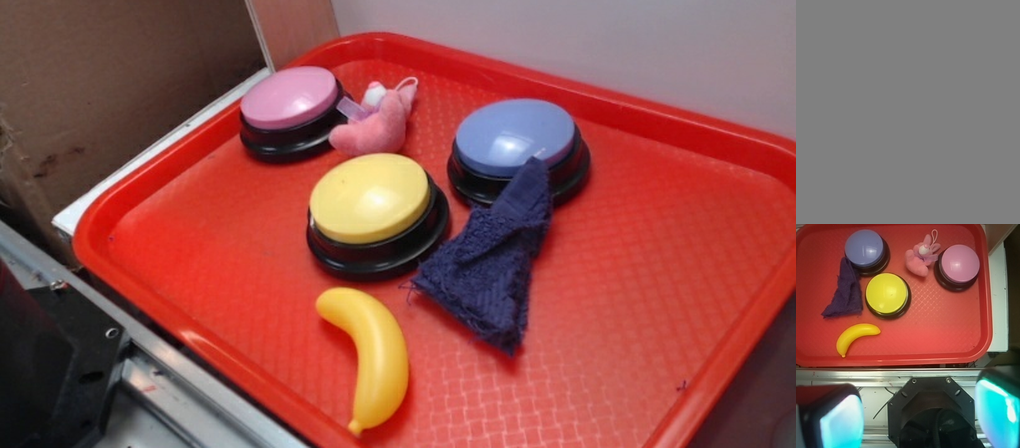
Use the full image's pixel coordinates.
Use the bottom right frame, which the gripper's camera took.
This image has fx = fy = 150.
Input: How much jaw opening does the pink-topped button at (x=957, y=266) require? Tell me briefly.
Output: That'd be about 72 mm.
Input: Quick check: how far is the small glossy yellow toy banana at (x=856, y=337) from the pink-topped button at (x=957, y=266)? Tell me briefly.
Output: The distance is about 224 mm.
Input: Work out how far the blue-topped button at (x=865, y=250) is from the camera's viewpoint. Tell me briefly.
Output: Depth: 265 mm.
